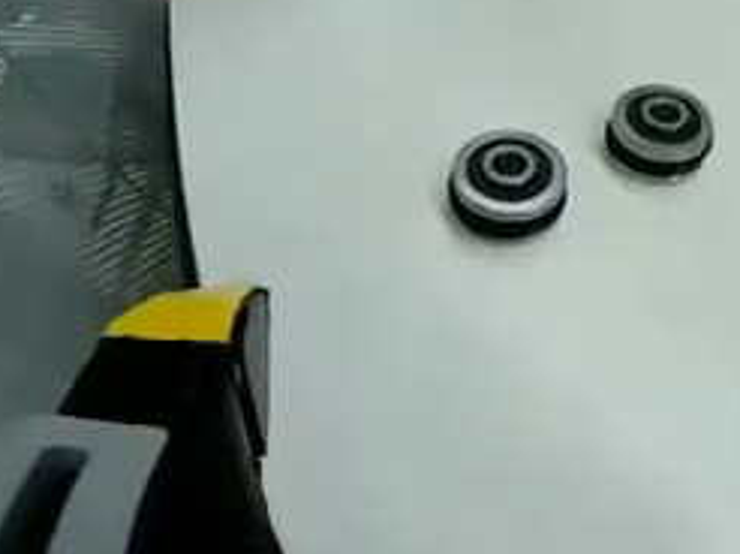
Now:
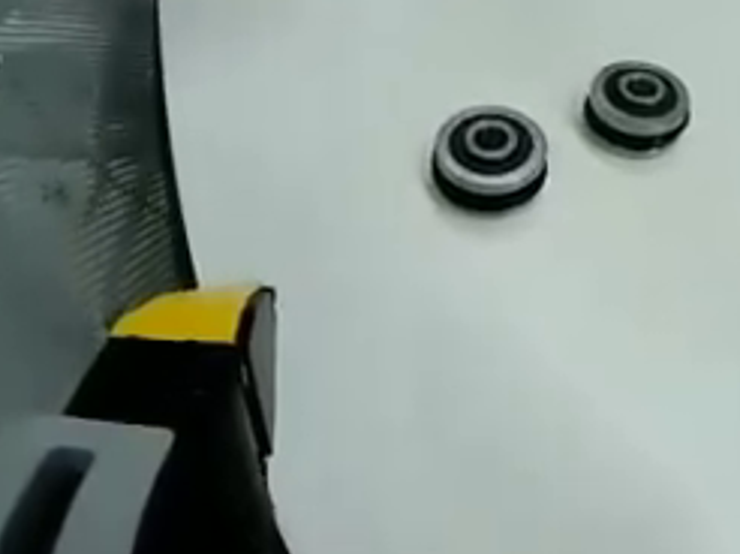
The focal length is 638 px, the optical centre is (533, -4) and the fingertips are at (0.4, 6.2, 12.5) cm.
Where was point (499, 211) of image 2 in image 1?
[517, 238]
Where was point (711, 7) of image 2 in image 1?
[732, 26]
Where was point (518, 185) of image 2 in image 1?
[537, 212]
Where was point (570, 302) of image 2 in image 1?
[587, 330]
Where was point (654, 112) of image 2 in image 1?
[677, 138]
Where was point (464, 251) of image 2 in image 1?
[480, 276]
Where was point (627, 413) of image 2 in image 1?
[641, 441]
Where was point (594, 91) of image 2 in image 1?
[615, 116]
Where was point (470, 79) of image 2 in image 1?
[485, 99]
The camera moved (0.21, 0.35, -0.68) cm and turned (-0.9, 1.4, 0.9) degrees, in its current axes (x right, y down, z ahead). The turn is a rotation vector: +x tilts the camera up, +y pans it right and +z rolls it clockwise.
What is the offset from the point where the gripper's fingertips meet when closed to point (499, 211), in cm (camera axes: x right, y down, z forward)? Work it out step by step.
Same point in image 1: (517, 238)
Lens distortion: too large to triangulate
Depth: about 22.4 cm
Right of the camera: about -1.3 cm
Down from the camera: about 7.9 cm
Offset = (right, down, depth) - fingertips = (-1.3, 7.9, 22.4) - (0.4, 6.2, 12.5) = (-1.7, 1.7, 9.9) cm
Between the fingers? no
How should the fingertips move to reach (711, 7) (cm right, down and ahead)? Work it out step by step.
Same point in image 1: (732, 26)
Lens distortion: small
Corrected for the turn = (732, 26) rotated by (0.9, -1.4, -0.9) degrees = (715, 13)
Shift in y = 13 - 7 = 6 px, too small to triangulate
Depth: about 35.0 cm
Right of the camera: about 10.0 cm
Down from the camera: about 0.6 cm
Offset = (right, down, depth) - fingertips = (10.0, 0.6, 35.0) - (0.4, 6.2, 12.5) = (9.6, -5.6, 22.5) cm
Between the fingers? no
